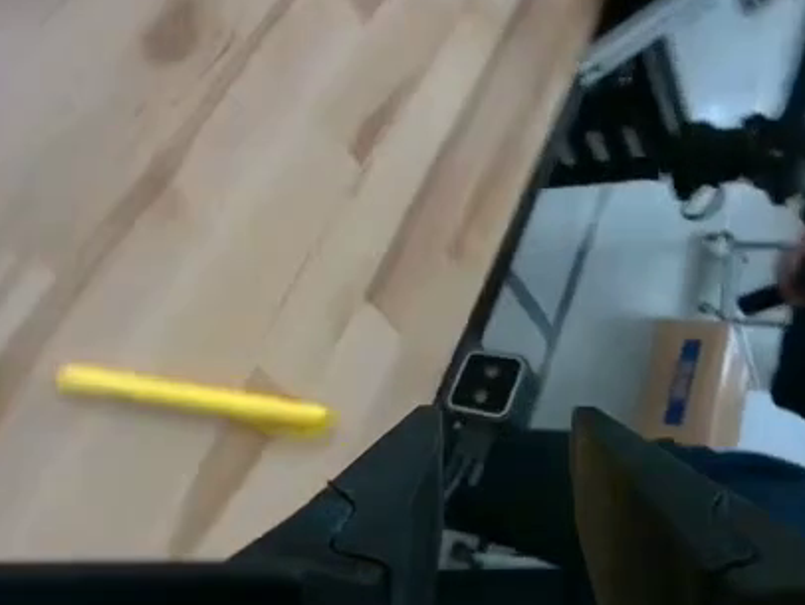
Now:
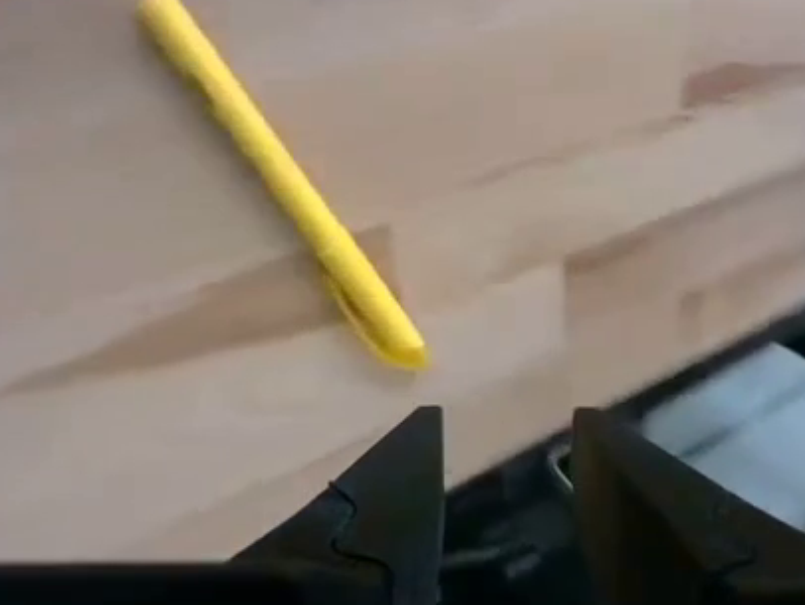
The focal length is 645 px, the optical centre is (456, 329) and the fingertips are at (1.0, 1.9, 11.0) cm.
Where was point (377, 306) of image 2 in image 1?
[284, 413]
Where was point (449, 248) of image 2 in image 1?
[296, 348]
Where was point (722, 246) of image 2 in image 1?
[449, 204]
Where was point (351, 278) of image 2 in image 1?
[259, 411]
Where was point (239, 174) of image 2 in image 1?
[165, 414]
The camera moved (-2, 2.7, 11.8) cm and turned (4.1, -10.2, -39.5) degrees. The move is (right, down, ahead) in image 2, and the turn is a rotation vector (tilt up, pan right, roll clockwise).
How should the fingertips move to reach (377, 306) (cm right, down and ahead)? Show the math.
In image 1: (284, 413)
Lens distortion: small
With the camera's turn undone = (284, 413) rotated by (-4.1, 10.2, 39.5) degrees = (365, 365)
Parallax in y = 365 − 306 = 59 px
Pixels from centre = 365 − 329 = 36 px
Depth = (focal length × move down − pixels from centre × move ahead) / parallax = (645 × 2.7 − 36 × 11.8) / 59 = (1741.5 − 424.8) / 59 = 1316.7 / 59 = 22.3 cm
Right of the camera = (x − centre x) × depth / focal length = (377 − 456) × 22.3 / 645 = -2.7 cm
Down from the camera = (y − centre y) × depth / focal length = (306 − 329) × 22.3 / 645 = -0.8 cm
Offset = (right, down, depth) − fingertips = (-2.7, -0.8, 22.3) − (1.0, 1.9, 11.0) = (-3.7, -2.7, 11.3) cm
If I closed now, would that point be between the fingertips? no
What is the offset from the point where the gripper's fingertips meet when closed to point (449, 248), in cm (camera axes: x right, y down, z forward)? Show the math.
In image 1: (296, 348)
Lens distortion: small
With the camera's turn undone = (296, 348) rotated by (-4.1, 10.2, 39.5) degrees = (414, 324)
Parallax in y = 324 − 248 = 76 px
Pixels from centre = 324 − 329 = -5 px
Depth = (focal length × move down − pixels from centre × move ahead) / parallax = (645 × 2.7 − (-5) × 11.8) / 76 = (1741.5 − (-59)) / 76 = 1800.5 / 76 = 23.7 cm
Right of the camera = (x − centre x) × depth / focal length = (449 − 456) × 23.7 / 645 = -0.3 cm
Down from the camera = (y − centre y) × depth / focal length = (248 − 329) × 23.7 / 645 = -3.0 cm
Offset = (right, down, depth) − fingertips = (-0.3, -3.0, 23.7) − (1.0, 1.9, 11.0) = (-1.3, -4.9, 12.7) cm
If I closed now, would that point be between the fingertips? no
